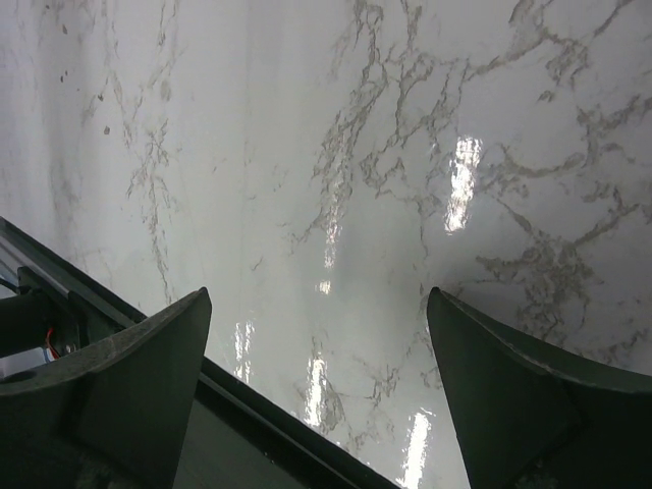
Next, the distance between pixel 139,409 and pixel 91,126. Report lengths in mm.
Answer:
311 millimeters
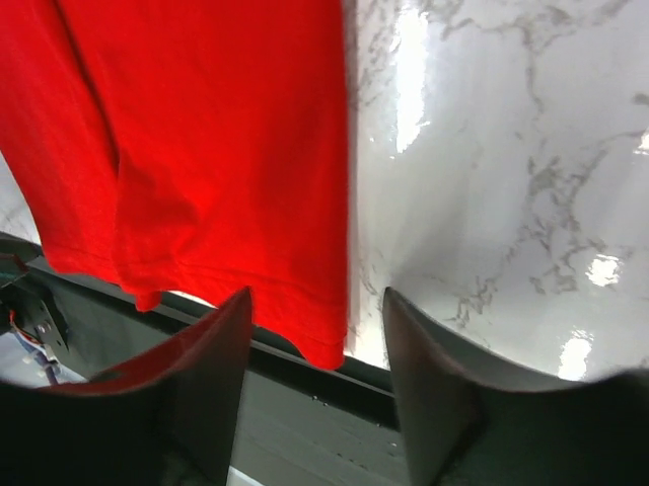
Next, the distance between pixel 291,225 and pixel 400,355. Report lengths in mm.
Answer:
63 millimeters
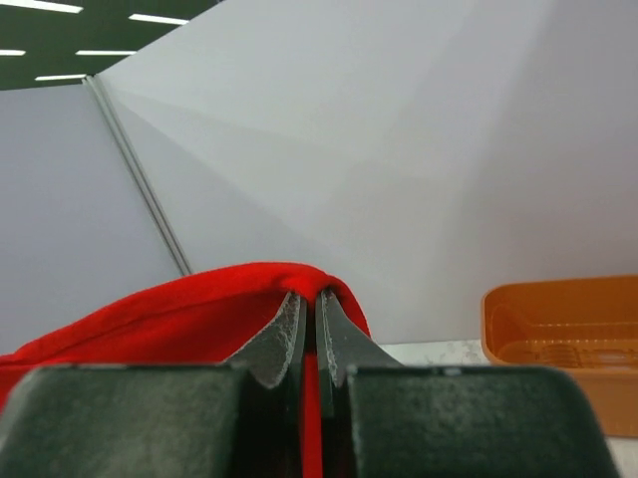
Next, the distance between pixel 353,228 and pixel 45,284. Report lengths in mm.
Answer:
718 millimeters
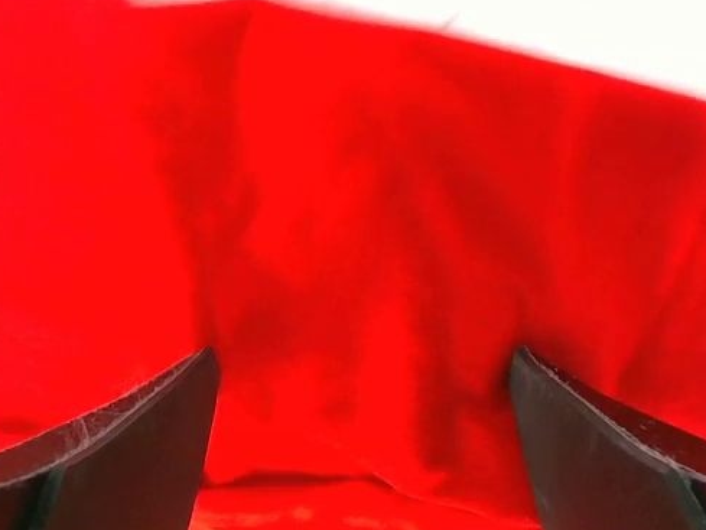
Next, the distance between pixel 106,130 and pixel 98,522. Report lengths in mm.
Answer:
97 millimeters
